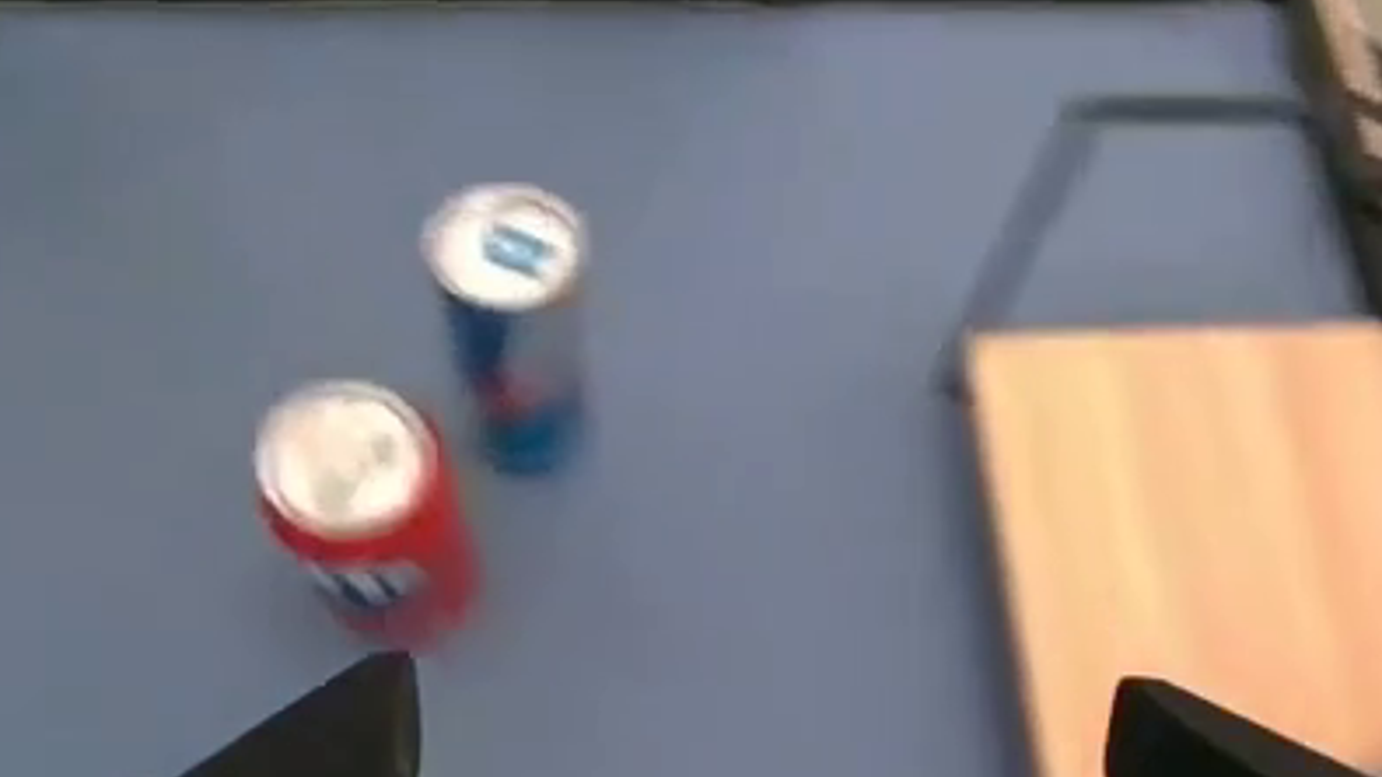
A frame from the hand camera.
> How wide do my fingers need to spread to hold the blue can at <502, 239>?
approximately 48 mm
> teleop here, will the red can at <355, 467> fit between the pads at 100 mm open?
yep
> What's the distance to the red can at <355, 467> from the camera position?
approximately 386 mm
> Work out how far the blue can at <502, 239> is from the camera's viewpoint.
approximately 411 mm
